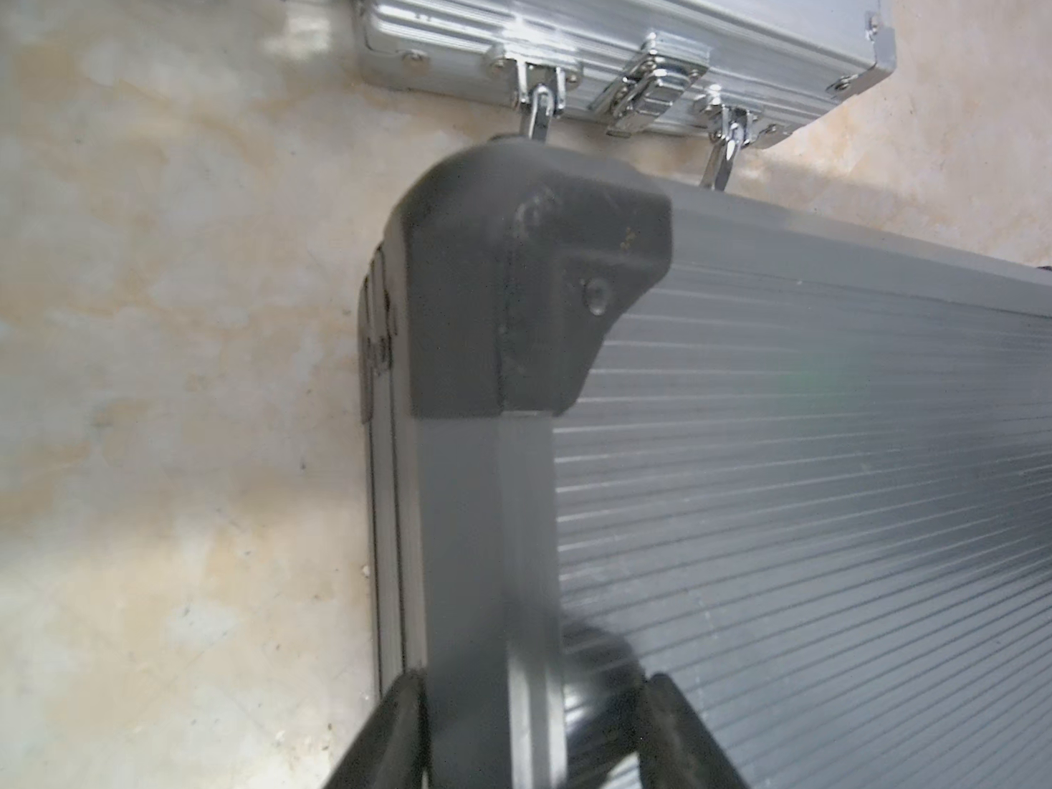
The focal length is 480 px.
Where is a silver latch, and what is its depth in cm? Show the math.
Position in the image: (668, 62)
Edge pixels: (629, 61), (672, 105)
Size in pixels = √((672 − 629)² + (105 − 61)²) = 62 px
Physical size ≈ 2.2 cm
Distance = focal length × physical size ÷ size in pixels = 480 × 2.2 ÷ 62 = 17.0 cm
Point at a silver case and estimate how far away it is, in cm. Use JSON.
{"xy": [792, 29], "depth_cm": 16.6}
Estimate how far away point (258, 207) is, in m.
0.15
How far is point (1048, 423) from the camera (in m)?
0.19
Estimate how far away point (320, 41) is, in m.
0.15
